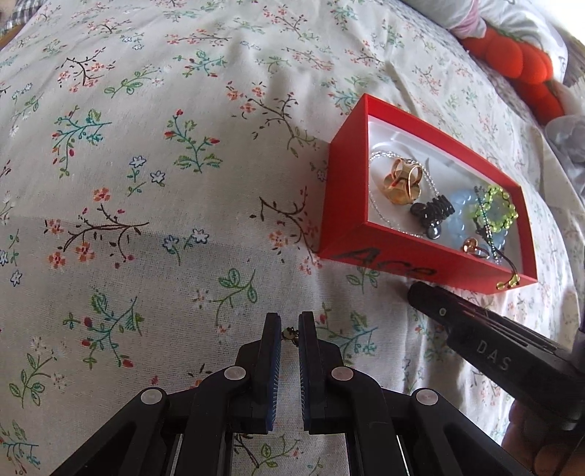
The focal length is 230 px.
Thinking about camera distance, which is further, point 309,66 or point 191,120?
point 309,66

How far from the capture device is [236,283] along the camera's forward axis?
139 mm

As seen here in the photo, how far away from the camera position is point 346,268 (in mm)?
168

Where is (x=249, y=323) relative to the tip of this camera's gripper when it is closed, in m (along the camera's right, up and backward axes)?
(-0.023, -0.005, -0.006)

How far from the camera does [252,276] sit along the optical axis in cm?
14.3

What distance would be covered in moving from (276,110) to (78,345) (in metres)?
0.197

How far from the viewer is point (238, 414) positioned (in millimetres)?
66

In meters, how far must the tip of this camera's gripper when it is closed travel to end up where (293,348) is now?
0.023

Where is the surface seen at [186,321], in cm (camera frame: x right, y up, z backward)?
(-5.4, -3.7, -12.4)

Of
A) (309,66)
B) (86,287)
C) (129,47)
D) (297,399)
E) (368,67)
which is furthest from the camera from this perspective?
(368,67)

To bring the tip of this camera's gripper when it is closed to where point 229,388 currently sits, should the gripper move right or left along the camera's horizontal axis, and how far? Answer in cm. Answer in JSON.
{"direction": "left", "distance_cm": 1.9}

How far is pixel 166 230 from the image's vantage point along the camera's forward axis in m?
0.130

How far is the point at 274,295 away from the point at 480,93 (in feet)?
1.664

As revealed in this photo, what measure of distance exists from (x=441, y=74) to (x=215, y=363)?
47.8cm

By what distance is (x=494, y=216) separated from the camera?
0.170m

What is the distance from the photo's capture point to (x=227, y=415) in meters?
0.063

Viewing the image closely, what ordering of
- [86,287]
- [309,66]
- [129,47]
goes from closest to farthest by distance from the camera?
[86,287], [129,47], [309,66]

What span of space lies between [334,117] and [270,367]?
194 mm

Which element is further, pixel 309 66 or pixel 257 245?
pixel 309 66

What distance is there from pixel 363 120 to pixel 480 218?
115mm

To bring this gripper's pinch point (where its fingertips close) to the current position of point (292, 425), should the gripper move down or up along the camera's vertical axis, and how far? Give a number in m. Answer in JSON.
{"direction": "down", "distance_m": 0.063}

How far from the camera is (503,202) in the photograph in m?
0.177

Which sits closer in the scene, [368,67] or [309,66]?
[309,66]

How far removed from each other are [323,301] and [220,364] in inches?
2.69

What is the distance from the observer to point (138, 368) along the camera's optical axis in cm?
10.6

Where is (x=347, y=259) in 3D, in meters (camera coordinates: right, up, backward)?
(0.033, -0.007, -0.163)

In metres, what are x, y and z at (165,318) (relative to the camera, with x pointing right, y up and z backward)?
(-0.063, -0.035, -0.119)
